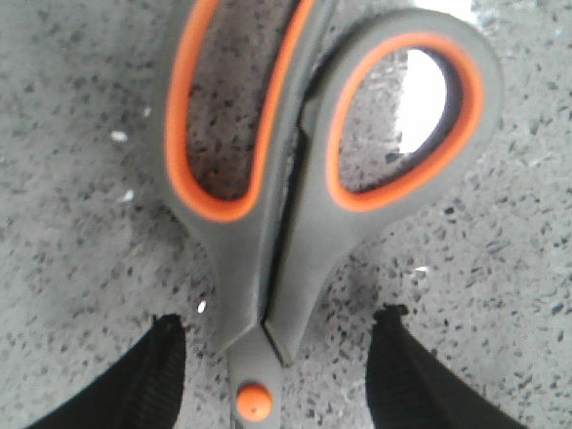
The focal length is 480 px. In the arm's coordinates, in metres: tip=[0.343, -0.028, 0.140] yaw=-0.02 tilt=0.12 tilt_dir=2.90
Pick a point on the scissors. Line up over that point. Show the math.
Scissors: at (287, 245)
Where the gripper would land: (283, 315)
Gap right in the picture: about 0.000 m
Gap up in the picture: about 0.020 m
Picture right, in the arm's axes = (cos(yaw), sin(yaw)) = (cos(-0.02), sin(-0.02)) = (1.000, -0.020)
Picture up, in the arm's axes = (-sin(yaw), cos(yaw)) = (0.020, 1.000)
Move = gap right * picture right + gap up * picture up = 0.000 * (1.000, -0.020) + 0.020 * (0.020, 1.000) = (0.000, 0.020) m
Goal = tip + move = (0.343, -0.028) + (0.000, 0.020) = (0.343, -0.008) m
Distance to move = sqrt(0.000^2 + 0.020^2) = 0.02000 m
Lined up before moving (within 0.02 m)? 0.02000 >= 0.02, so no
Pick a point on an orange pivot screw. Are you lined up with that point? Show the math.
Orange pivot screw: at (253, 402)
Where the gripper would land: (283, 315)
Gap right in the picture: about -0.007 m
Gap up in the picture: about -0.027 m
Picture right, in the arm's axes = (cos(yaw), sin(yaw)) = (cos(-0.02), sin(-0.02)) = (1.000, -0.020)
Picture up, in the arm's axes = (-sin(yaw), cos(yaw)) = (0.020, 1.000)
Move = gap right * picture right + gap up * picture up = -0.007 * (1.000, -0.020) + (-0.027) * (0.020, 1.000) = (-0.008, -0.027) m
Goal = tip + move = (0.343, -0.028) + (-0.008, -0.027) = (0.335, -0.055) m
Distance to move = sqrt((-0.008)^2 + (-0.027)^2) = 0.028 m
Lined up (within 0.02 m)? 0.028 >= 0.02, so no
